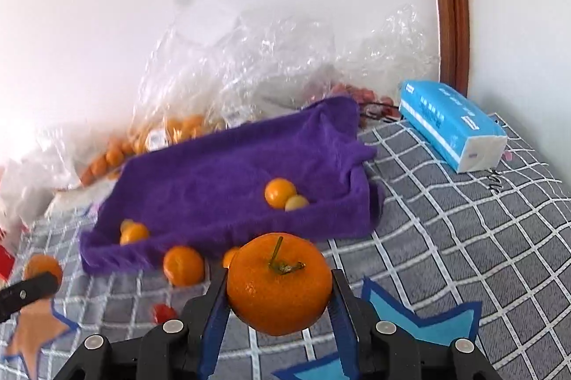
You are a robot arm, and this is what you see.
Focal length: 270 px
From the camera's view, which side of the stemmed orange @ (279, 285) faces away from the blue tissue pack @ (450, 123), right or left, so a sideways reach there won't hit the blue tissue pack @ (450, 123)? -> left
If the wrist turned the camera away from the small red fruit @ (163, 311), would it be turning left or right? -> right
If a flash went off at the camera, which object would its light reach last, the stemmed orange @ (279, 285) or the blue tissue pack @ (450, 123)? -> the blue tissue pack
Listing the small red fruit @ (163, 311) and the blue tissue pack @ (450, 123) by position from left to right, someone accidentally reversed the order. Which ended up last, the small red fruit @ (163, 311) or the blue tissue pack @ (450, 123)? -> the small red fruit
